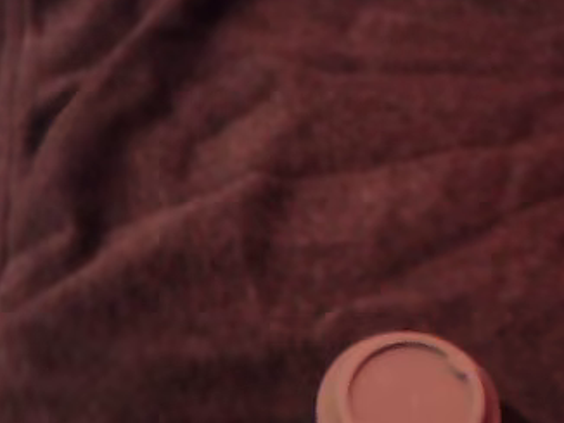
Please determine how far apart pixel column 249, row 12 and pixel column 511, row 416 are. Measure in centimetres. Tell me briefly.
=> Somewhere around 18 cm.
Please determine how far apart pixel column 182, row 256 and pixel column 476, row 47 are. Measure in centimetres. Tell me briefly.
=> Somewhere around 15 cm.
Please determine how far apart pixel column 83, row 63 and pixel column 18, row 358 are. Measure in centimetres. Tell me briefly.
=> Somewhere around 11 cm.
